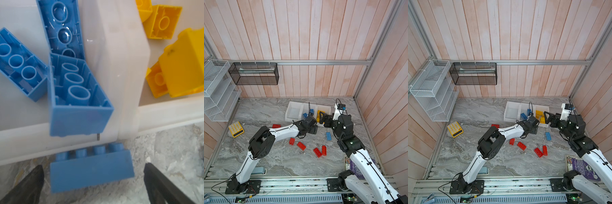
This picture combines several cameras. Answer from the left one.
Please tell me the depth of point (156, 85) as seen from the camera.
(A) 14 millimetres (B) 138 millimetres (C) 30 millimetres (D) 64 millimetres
(B)
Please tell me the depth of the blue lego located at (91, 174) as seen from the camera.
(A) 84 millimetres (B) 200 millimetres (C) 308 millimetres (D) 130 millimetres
(A)
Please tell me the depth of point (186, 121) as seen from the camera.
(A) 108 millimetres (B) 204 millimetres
(A)
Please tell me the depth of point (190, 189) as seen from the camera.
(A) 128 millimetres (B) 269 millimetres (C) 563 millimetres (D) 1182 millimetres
(A)
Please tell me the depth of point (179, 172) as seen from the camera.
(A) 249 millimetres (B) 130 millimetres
(B)
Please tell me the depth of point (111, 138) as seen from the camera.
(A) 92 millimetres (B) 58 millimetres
(A)
